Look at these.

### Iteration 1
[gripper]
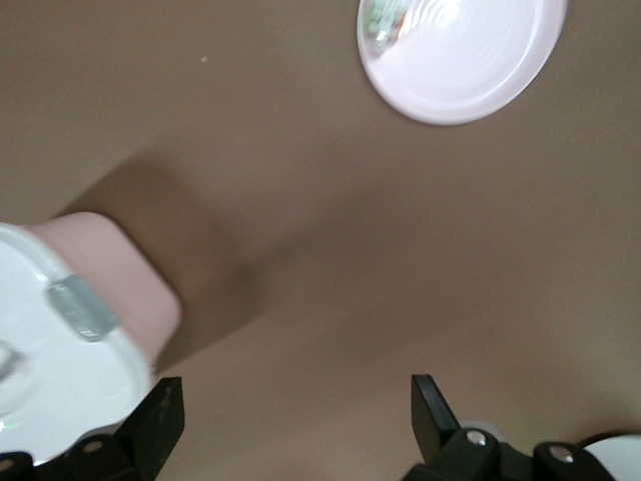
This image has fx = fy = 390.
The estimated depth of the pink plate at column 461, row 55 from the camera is 380 millimeters.

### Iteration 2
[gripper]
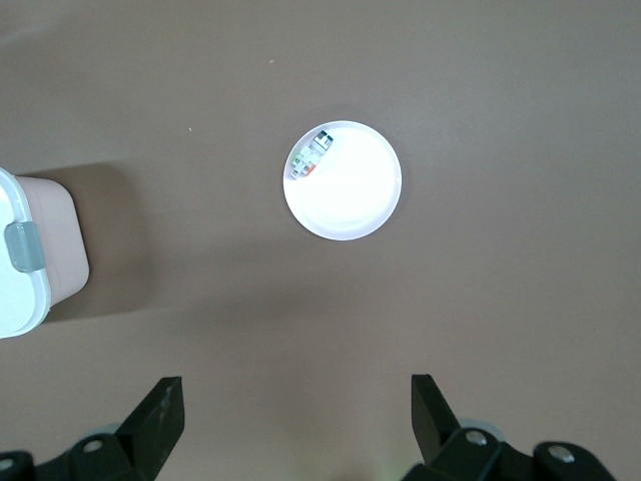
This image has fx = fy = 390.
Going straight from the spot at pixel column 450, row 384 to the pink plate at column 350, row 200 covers 362 millimeters.

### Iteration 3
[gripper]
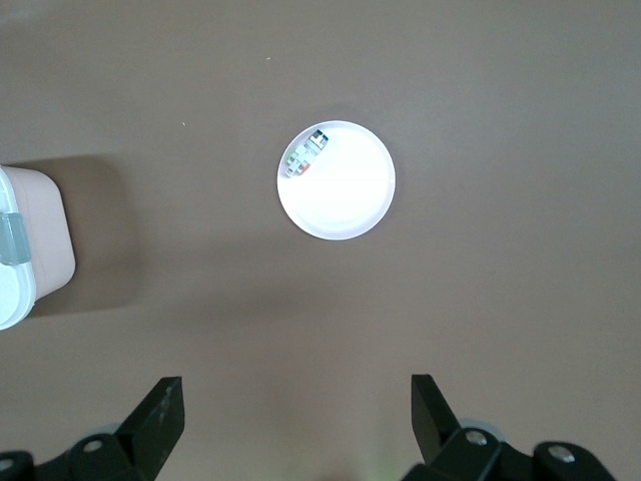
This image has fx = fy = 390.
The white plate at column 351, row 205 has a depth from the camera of 625 millimeters.
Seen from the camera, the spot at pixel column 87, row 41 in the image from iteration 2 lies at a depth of 605 millimeters.
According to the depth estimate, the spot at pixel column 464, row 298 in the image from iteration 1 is 477 millimeters from the camera.
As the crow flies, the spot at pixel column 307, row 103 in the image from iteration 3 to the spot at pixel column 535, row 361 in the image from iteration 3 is 580 millimeters.
